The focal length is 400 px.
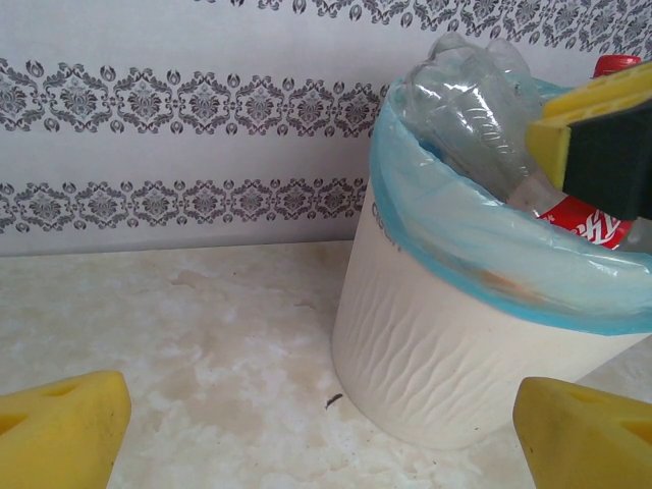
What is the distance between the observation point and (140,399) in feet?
1.294

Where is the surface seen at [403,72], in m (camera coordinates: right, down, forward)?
(0.099, -0.205, 0.468)

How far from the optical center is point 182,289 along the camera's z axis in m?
0.500

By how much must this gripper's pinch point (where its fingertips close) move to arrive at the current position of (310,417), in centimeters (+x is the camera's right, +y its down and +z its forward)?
(-1.0, 14.1, 32.0)

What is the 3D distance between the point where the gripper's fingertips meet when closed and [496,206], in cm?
15.6

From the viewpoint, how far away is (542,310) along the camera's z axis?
0.724ft

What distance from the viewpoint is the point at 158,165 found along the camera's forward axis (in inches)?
18.25

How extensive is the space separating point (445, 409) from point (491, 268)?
0.586 feet

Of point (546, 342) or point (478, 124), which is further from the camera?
point (478, 124)

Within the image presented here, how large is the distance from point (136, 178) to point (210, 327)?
195mm

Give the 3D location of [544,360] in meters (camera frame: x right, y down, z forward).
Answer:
(0.150, 0.075, 0.264)

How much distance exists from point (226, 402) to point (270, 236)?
0.253m

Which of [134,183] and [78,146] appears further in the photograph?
[134,183]

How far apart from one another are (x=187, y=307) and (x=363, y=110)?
320mm

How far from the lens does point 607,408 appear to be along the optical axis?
0.074 metres

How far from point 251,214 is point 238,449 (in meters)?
0.296

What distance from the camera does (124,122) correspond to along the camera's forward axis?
418mm

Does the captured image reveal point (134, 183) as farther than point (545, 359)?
Yes

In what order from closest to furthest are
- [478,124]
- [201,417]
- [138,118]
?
[478,124] < [201,417] < [138,118]

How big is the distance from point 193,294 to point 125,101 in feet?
0.755

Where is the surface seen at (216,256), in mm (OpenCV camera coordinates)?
(-141, 11, 550)

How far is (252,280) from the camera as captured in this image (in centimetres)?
53.0

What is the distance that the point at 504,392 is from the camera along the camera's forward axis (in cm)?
30.5

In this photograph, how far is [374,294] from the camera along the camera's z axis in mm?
331

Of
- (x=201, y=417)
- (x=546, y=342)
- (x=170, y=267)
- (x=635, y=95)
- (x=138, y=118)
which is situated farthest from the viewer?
(x=170, y=267)

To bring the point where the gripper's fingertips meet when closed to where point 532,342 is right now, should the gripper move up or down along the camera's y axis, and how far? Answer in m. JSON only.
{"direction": "down", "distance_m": 0.026}

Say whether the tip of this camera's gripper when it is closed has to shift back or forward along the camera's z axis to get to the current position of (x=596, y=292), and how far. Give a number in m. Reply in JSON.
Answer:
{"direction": "forward", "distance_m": 0.109}
